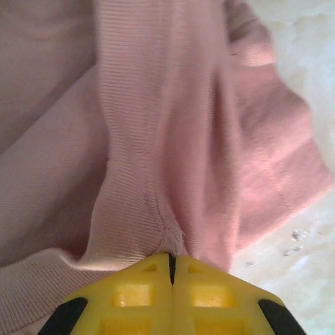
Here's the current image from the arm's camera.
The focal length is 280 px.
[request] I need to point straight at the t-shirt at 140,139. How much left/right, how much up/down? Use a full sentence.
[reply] The in-plane displacement between the gripper axis and the t-shirt at 140,139 amounts to 1.2 centimeters to the left and 3.8 centimeters up.
